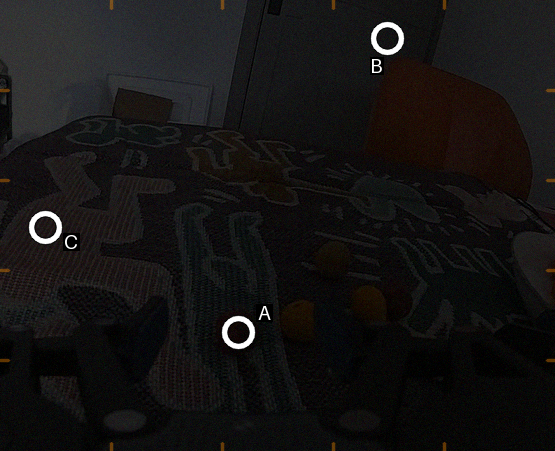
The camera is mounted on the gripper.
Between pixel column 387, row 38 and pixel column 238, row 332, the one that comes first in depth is pixel column 238, row 332.
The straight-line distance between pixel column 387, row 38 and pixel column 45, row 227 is 1.73 m.
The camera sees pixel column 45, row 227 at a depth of 0.25 m.
